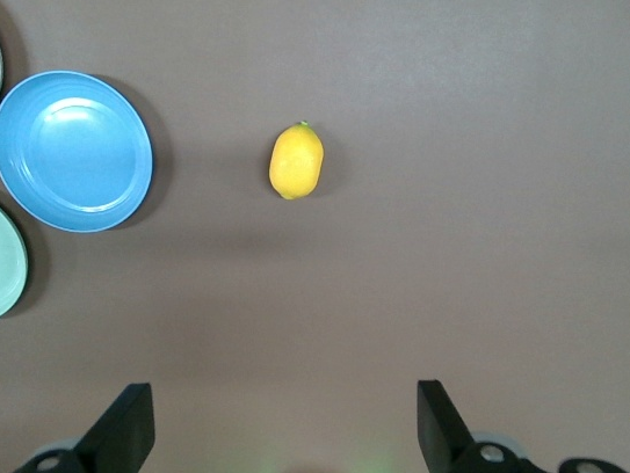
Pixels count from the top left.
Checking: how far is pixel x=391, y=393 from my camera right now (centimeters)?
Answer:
Depth: 66 centimeters.
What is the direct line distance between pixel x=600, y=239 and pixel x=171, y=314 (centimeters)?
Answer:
It comes to 59 centimeters.
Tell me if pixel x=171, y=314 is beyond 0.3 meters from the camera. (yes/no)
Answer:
Yes
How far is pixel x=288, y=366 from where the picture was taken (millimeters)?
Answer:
That's 655 millimeters.
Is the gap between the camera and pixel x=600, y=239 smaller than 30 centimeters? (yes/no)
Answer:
No
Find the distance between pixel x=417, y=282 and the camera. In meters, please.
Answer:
0.61 meters from the camera.
